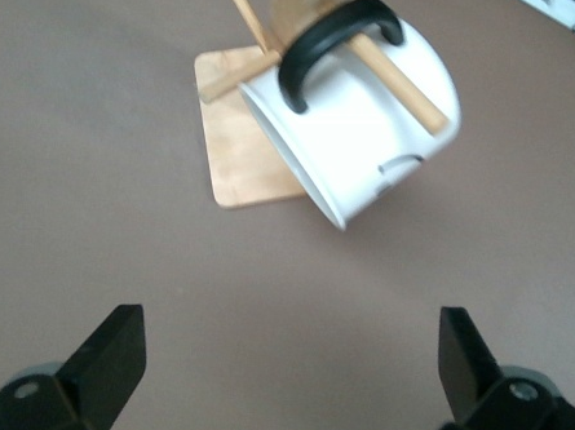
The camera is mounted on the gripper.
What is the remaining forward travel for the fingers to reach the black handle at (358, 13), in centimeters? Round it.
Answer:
I'd say 5 cm.
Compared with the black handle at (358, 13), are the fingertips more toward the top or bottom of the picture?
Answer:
The fingertips are nearer the bottom of the picture than the black handle at (358, 13).
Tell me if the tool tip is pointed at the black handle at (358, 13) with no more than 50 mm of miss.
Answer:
No
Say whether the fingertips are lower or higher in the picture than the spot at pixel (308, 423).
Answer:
The fingertips are higher in the picture.
